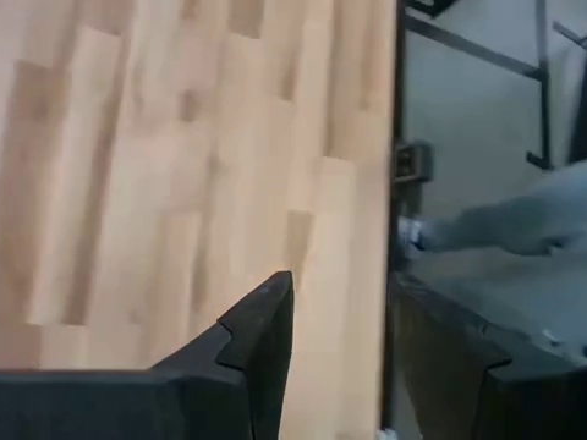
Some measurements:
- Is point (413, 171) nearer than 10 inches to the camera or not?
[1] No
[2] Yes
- [1]
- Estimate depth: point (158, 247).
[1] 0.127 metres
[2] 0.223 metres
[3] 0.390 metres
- [3]
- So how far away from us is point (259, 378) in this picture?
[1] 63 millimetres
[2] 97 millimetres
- [1]
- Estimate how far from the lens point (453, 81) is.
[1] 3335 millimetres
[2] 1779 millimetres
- [2]
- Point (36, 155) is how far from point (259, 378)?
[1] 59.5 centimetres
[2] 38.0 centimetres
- [2]
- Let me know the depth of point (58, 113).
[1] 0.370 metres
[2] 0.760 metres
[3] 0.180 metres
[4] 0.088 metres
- [1]
